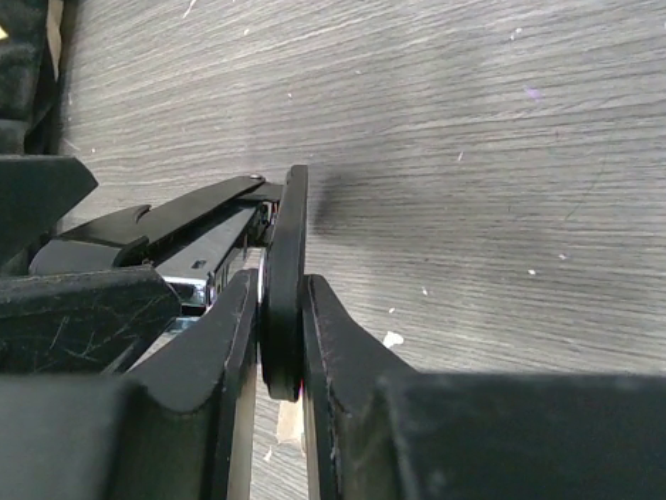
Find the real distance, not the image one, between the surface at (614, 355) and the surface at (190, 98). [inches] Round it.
~10 inches

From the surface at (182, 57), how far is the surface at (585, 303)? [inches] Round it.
My estimate is 11 inches.

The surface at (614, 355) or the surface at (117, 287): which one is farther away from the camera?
The surface at (614, 355) sits farther back.

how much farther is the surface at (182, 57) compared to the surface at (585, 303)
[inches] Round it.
Approximately 6 inches.

